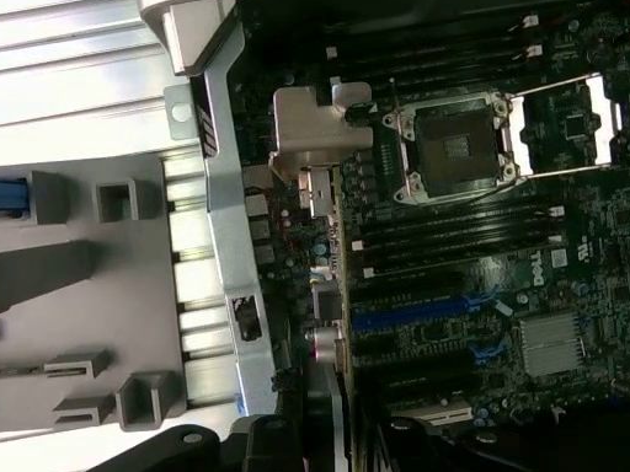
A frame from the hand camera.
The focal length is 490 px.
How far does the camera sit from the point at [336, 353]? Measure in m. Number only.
0.154
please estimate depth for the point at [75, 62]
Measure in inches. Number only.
14.2
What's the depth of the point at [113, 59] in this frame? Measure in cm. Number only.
36.1
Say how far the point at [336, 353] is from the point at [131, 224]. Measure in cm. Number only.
26.3
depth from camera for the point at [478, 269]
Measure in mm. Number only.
368
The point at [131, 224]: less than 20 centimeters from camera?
No.
